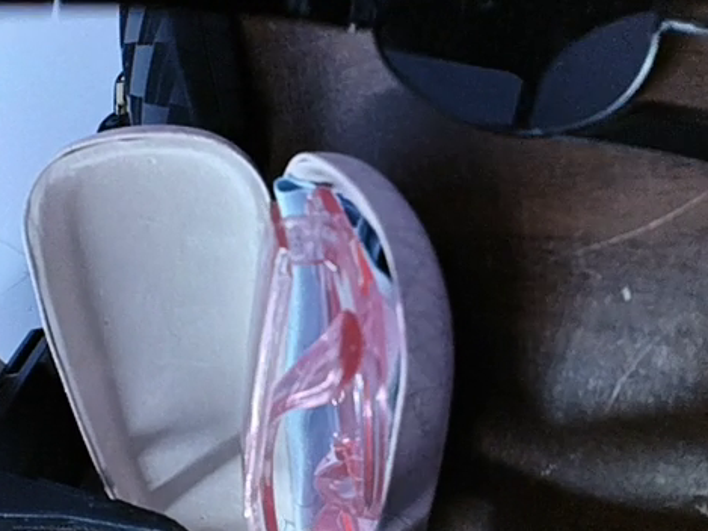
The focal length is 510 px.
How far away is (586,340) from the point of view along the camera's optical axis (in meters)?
0.065

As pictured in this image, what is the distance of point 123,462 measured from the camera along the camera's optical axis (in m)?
0.143

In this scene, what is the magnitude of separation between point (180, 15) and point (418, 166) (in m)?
0.116

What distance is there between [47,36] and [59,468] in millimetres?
531

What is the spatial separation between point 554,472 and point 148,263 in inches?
4.03

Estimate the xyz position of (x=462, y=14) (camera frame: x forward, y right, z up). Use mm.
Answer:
(72, 17, 39)

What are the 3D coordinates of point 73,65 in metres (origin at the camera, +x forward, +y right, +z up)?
(0.509, -0.329, 0.236)

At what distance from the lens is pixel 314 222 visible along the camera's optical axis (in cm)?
9.4

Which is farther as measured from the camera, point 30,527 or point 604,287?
point 30,527

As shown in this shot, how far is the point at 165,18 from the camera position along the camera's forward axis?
6.01 inches

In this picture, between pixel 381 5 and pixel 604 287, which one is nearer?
pixel 604 287

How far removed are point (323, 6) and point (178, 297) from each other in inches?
3.20

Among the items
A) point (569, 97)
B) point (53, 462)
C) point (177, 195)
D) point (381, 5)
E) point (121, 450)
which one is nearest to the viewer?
point (569, 97)

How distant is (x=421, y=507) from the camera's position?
7.7 centimetres

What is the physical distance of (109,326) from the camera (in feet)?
0.418

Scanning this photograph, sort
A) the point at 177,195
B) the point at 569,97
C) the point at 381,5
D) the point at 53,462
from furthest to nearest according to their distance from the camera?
the point at 53,462 > the point at 177,195 > the point at 381,5 > the point at 569,97

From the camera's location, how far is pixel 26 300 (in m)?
0.519

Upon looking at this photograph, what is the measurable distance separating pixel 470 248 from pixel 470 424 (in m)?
0.034

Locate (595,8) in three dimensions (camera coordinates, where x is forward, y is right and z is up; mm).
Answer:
(52, 29, 31)

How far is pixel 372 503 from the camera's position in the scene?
0.078m

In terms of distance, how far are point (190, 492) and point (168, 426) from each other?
0.029 metres

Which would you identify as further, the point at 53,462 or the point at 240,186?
the point at 53,462

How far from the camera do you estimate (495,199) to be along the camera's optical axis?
0.250ft
